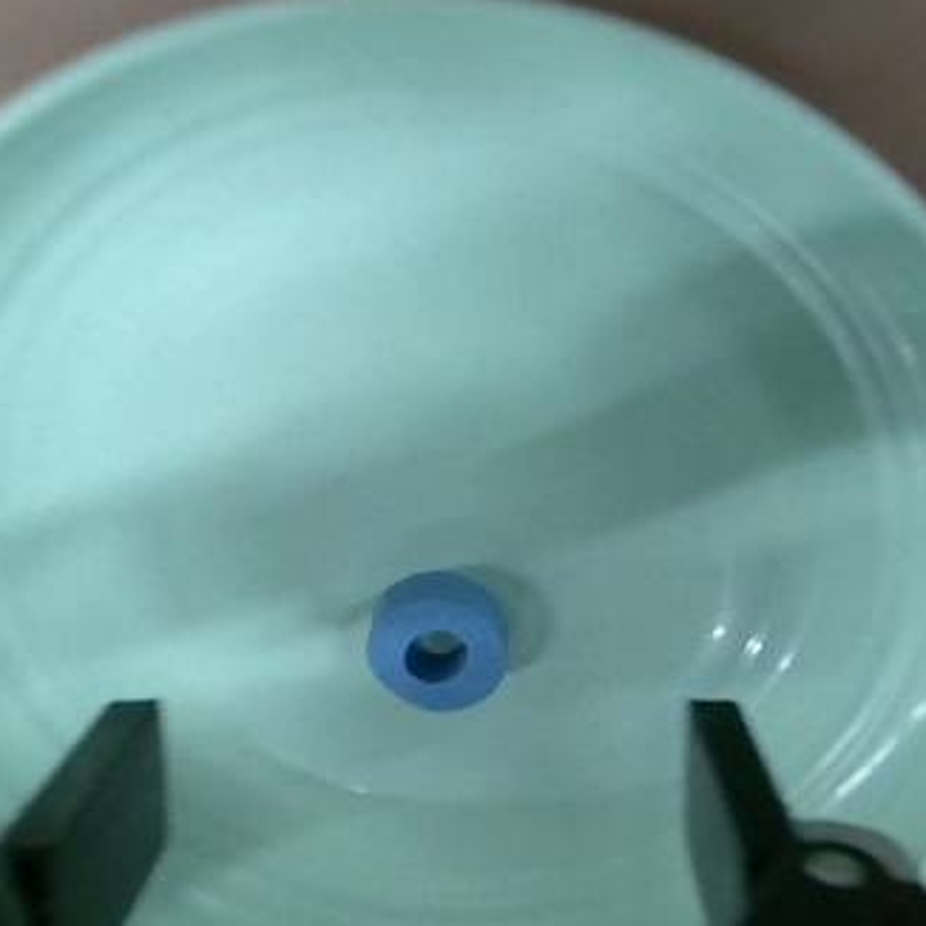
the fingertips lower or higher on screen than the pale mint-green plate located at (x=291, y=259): Lower
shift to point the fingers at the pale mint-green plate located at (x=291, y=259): Left 0.8 inches, up 2.8 inches
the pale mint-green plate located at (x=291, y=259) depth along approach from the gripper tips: 0.6 inches
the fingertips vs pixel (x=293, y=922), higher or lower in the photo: Higher
